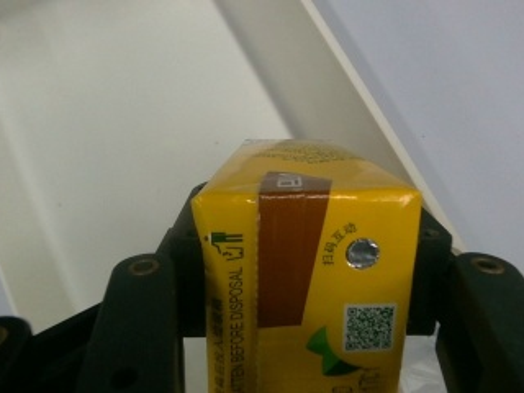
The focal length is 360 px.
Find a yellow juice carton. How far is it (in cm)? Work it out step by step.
Pixel: (307, 216)
Edge pixels: (205, 266), (411, 266)
Apparent span = 411 - 205 = 206 px
Actual span ≈ 4.2 cm
Depth = focal length · actual span / apparent span = 360 · 4.2 / 206 = 7.3 cm
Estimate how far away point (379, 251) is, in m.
0.07
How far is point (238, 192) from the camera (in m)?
0.07
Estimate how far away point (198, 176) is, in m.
0.23
